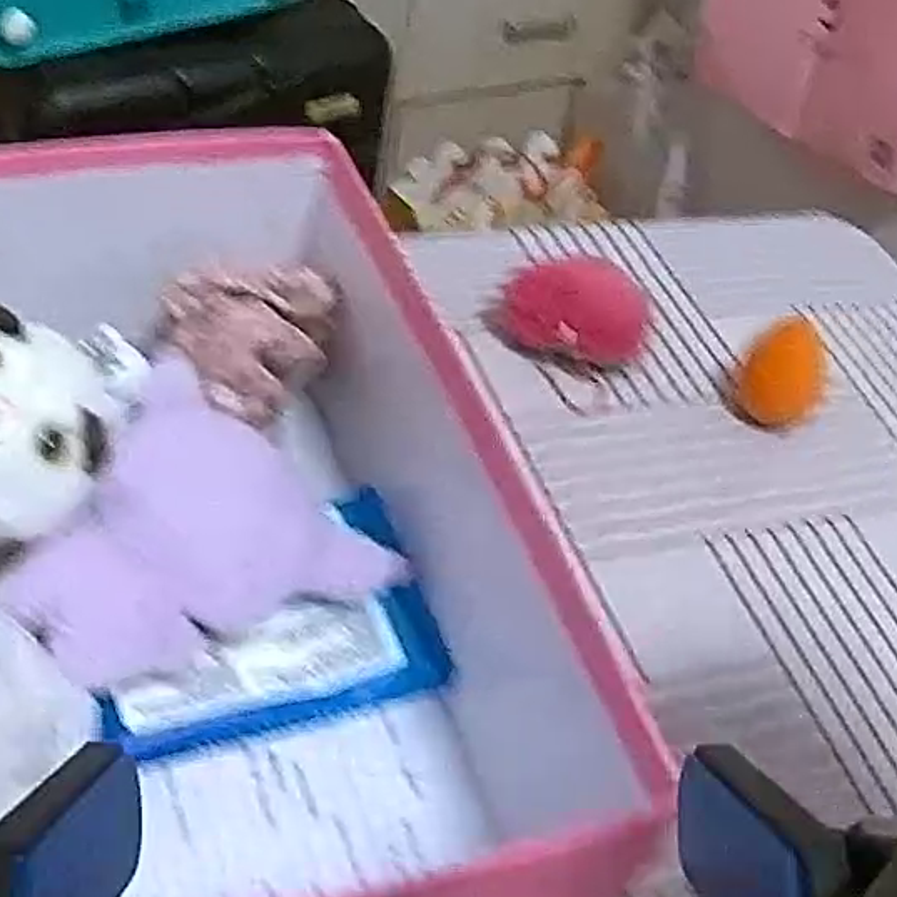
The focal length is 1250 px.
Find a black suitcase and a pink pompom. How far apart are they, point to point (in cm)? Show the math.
Black suitcase: at (202, 74), depth ≈ 97.3 cm
Pink pompom: at (570, 308), depth ≈ 52.0 cm
Gap across the image ≈ 34.5 cm
Depth gap = 97.3 − 52.0 = 45.3 cm
Total distance = √(gap across the image² + depth gap²) = √(34.5² + 45.3²) = 56.9 cm
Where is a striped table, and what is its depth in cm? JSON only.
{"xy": [804, 617], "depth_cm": 45.2}
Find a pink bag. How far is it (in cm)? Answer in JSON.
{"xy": [837, 24], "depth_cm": 109.7}
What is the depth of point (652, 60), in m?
1.40
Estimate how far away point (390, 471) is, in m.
0.41
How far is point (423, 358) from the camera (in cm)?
37.6
